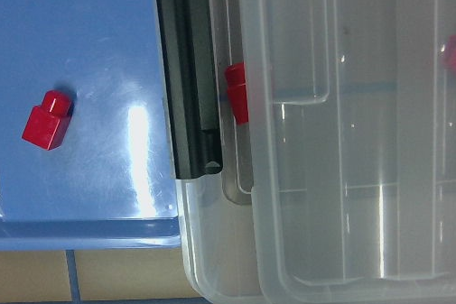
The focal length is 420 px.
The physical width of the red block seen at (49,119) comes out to 3.8 centimeters.
